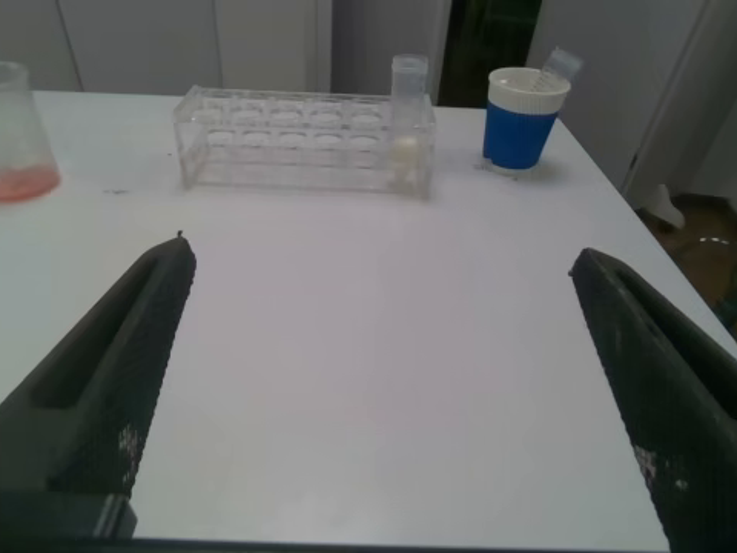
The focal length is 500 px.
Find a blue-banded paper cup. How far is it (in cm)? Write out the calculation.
Pixel: (524, 100)
Edge pixels: (498, 167), (534, 69)
Size in pixels = sqrt((534 - 498)**2 + (167 - 69)**2) = 104 px
Physical size ~ 10.5 cm
Depth = focal length * physical size / size in pixels = 500 * 10.5 / 104 = 50.5 cm
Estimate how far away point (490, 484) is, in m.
0.262
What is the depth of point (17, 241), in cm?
41.0
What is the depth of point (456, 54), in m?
2.765
